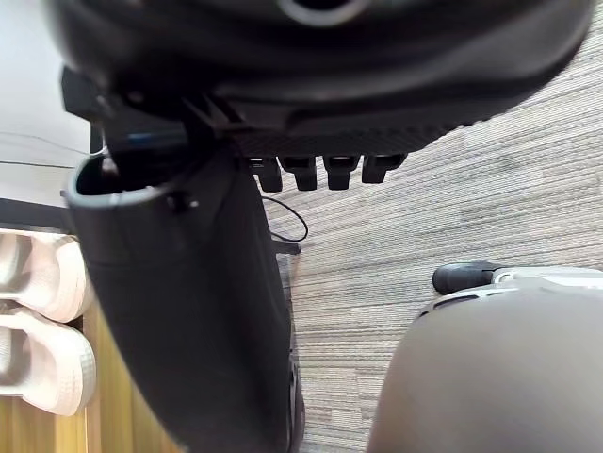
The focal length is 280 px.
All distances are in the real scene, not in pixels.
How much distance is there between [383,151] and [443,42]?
0.033 m

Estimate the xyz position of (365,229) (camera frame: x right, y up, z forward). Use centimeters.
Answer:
(13.0, 0.5, 64.2)

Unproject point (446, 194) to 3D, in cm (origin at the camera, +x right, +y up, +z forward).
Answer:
(27.8, 7.4, 57.0)

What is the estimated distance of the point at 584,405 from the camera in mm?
97

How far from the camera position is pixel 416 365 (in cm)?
13.3

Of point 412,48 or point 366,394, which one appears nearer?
point 412,48

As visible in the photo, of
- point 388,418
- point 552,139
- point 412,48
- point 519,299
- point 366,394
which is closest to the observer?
point 412,48

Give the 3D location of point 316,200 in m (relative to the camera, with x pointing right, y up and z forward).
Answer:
(0.022, 0.078, 0.713)

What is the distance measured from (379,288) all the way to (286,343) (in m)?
0.575

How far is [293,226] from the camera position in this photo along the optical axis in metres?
0.736

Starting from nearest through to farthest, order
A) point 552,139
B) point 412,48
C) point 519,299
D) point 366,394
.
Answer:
point 412,48
point 519,299
point 552,139
point 366,394

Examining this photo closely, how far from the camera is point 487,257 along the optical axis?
1.718 feet

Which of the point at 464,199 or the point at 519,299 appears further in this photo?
the point at 464,199

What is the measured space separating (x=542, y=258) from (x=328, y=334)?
1.433 feet

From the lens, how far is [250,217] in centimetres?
5.7

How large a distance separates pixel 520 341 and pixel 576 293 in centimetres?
5.8

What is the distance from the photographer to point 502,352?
4.85 inches

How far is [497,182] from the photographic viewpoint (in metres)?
0.529

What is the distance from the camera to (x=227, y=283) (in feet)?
0.169

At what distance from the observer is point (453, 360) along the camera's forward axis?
127 millimetres

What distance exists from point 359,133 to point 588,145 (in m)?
0.629

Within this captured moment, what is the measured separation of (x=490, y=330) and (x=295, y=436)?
107 millimetres

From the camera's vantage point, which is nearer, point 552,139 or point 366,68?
point 366,68
